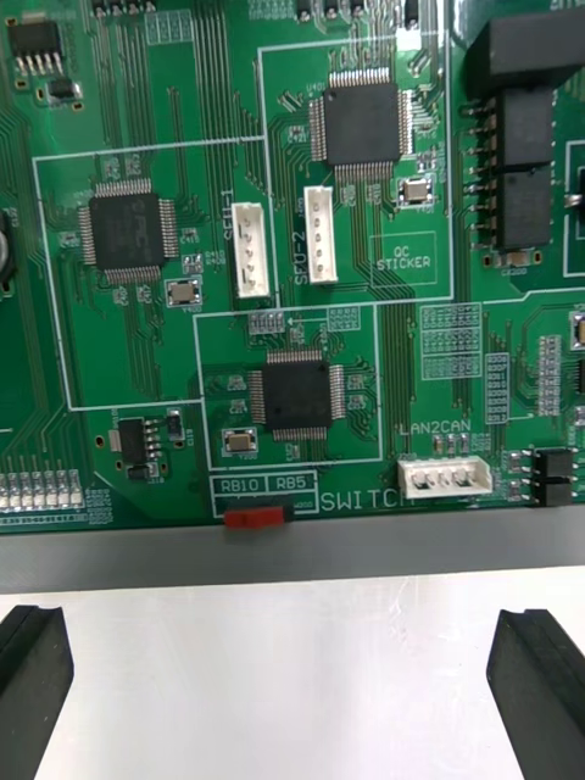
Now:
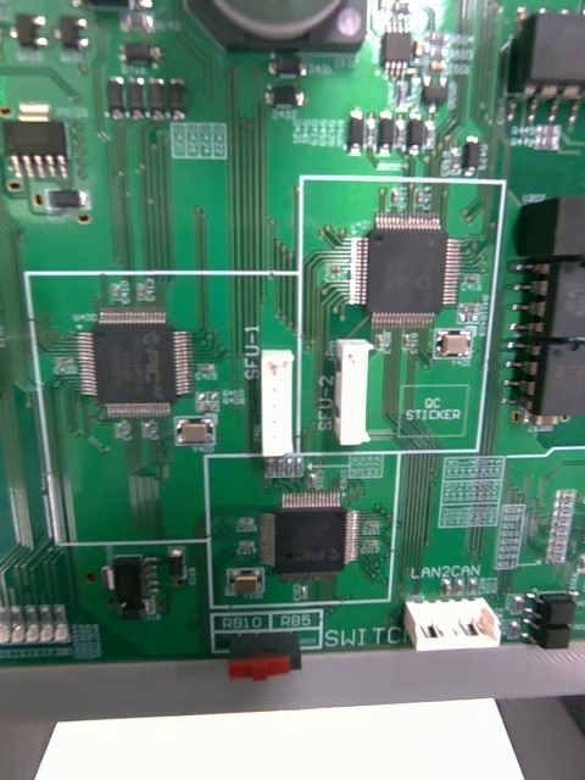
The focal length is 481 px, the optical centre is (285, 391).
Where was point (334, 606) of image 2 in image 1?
[327, 466]
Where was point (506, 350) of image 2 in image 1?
[468, 194]
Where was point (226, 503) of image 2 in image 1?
[215, 362]
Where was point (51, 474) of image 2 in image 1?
[62, 341]
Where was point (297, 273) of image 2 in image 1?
[263, 137]
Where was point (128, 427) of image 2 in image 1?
[125, 292]
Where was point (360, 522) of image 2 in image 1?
[343, 376]
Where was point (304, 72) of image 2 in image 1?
out of view
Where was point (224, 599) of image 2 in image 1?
[221, 460]
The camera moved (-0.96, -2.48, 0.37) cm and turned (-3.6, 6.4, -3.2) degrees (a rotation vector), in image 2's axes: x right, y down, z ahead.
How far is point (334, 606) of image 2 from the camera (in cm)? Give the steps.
Match in image 1: (327, 466)
Lens distortion: small
Without the rotation = (327, 466) rotated by (3.6, -6.4, 3.2) degrees = (270, 436)
Shift in y = 436 - 606 = -170 px
Pixels from centre = 436 - 391 = 45 px
Depth = (focal length * move down - pixels from centre * move ahead) / shift = (481 * (-2.48) - 45 * 0.37) / (-170) = (-1192.88 - 16.65) / (-170) = -1209.53 / (-170) = 7.1 cm
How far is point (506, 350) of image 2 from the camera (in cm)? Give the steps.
Match in image 1: (468, 194)
Lens distortion: small
Without the rotation = (468, 194) rotated by (3.6, -6.4, 3.2) degrees = (424, 175)
Shift in y = 175 - 350 = -175 px
Pixels from centre = 175 - 391 = -216 px
Depth = (focal length * move down - pixels from centre * move ahead) / shift = (481 * (-2.48) - (-216) * 0.37) / (-175) = (-1192.88 - (-79.92)) / (-175) = -1112.96 / (-175) = 6.4 cm
